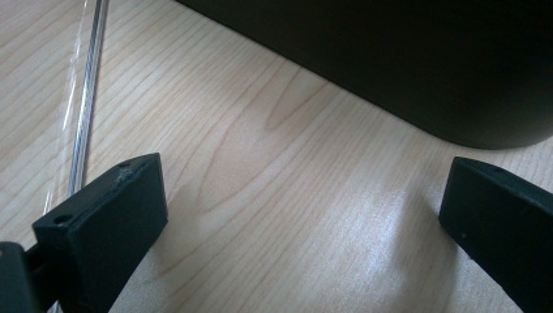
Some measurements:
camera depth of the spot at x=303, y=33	0.106 m
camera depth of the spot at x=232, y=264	0.089 m
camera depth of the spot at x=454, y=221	0.079 m
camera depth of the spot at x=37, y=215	0.094 m
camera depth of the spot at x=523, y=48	0.068 m
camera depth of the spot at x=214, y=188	0.100 m
